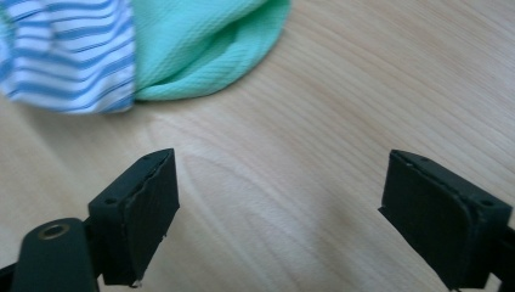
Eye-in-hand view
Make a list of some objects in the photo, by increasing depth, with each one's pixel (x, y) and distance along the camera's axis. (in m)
1. blue white striped cloth: [66, 56], 0.115 m
2. green cloth: [185, 48], 0.132 m

